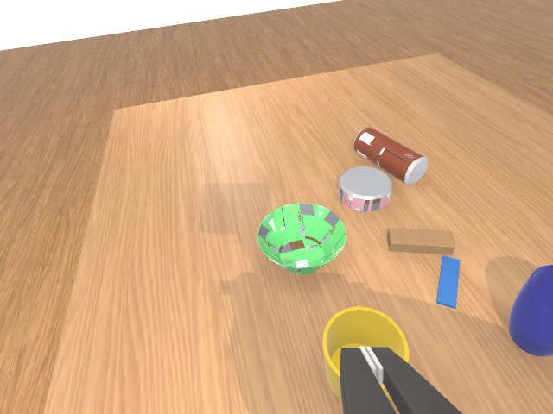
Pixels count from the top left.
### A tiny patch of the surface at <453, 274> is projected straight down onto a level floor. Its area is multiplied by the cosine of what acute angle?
approximately 0 deg

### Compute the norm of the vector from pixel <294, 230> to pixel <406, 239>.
approximately 16 cm

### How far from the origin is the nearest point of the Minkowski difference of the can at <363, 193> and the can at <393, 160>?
approximately 2 cm

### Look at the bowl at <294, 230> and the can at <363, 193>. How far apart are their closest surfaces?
approximately 7 cm

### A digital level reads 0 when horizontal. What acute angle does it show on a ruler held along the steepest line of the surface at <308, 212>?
approximately 62 deg

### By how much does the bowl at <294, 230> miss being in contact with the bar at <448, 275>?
approximately 13 cm

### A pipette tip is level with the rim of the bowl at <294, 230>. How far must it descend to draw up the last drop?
approximately 5 cm

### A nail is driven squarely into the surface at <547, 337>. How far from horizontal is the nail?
approximately 4 deg

